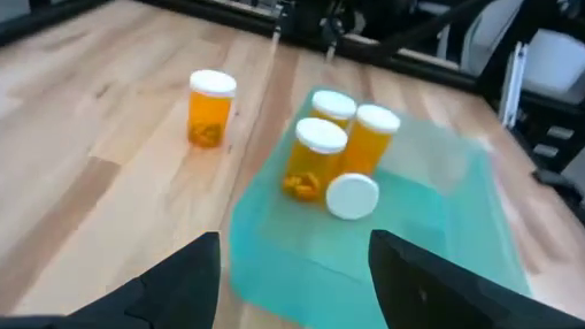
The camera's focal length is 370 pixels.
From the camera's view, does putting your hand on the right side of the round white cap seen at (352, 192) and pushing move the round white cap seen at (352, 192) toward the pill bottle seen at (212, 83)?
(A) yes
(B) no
A

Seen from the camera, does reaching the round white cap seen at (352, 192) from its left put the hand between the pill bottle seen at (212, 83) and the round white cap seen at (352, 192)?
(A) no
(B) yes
B

